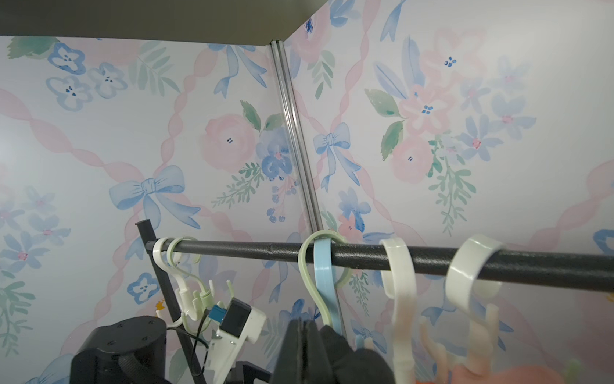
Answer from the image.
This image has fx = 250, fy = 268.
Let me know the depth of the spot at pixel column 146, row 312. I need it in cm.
54.9 centimeters
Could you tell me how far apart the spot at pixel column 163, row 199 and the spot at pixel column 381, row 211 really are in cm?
50.3 centimeters
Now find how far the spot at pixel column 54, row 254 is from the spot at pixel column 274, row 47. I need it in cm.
66.9 centimeters
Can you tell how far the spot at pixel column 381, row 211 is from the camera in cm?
58.6 centimeters
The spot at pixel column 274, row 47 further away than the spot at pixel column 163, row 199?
Yes
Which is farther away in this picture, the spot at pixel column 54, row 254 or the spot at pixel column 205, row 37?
The spot at pixel column 205, row 37
